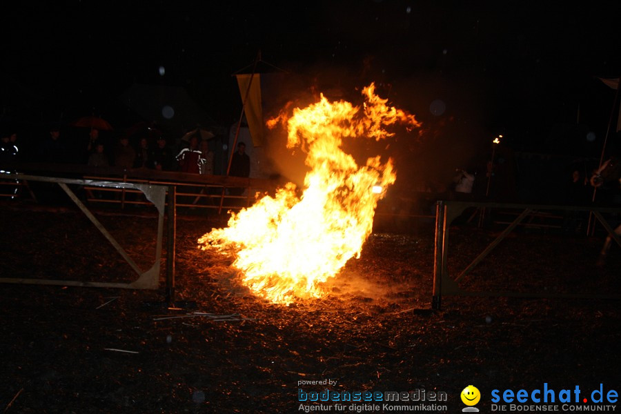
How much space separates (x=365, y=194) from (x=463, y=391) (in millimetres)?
4697

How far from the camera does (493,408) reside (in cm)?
352

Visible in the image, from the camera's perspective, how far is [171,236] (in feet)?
17.6

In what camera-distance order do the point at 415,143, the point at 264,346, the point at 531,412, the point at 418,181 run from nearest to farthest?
1. the point at 531,412
2. the point at 264,346
3. the point at 415,143
4. the point at 418,181

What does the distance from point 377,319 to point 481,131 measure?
11.4 m

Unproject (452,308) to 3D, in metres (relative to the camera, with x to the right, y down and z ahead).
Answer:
(1.80, 1.27, 5.75)

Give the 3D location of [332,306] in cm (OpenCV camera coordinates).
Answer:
(27, 125, 574)

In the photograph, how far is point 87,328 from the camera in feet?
14.5

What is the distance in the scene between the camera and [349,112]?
8773 millimetres

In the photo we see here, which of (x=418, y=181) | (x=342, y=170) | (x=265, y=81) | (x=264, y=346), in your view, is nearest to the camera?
(x=264, y=346)

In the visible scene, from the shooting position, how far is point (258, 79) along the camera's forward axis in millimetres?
12734

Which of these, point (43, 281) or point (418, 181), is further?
point (418, 181)

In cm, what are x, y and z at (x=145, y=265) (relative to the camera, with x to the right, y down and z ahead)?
(-259, 91, 716)

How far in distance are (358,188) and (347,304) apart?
281cm

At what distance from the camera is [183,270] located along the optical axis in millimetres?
6926

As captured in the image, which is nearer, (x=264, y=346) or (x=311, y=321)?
(x=264, y=346)

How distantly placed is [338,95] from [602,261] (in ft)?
19.3

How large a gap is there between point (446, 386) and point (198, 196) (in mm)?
9990

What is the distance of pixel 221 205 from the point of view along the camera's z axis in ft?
40.1

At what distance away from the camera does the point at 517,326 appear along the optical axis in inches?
206

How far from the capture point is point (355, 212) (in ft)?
26.0

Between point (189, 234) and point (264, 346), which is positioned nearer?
point (264, 346)

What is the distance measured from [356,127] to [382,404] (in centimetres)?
627
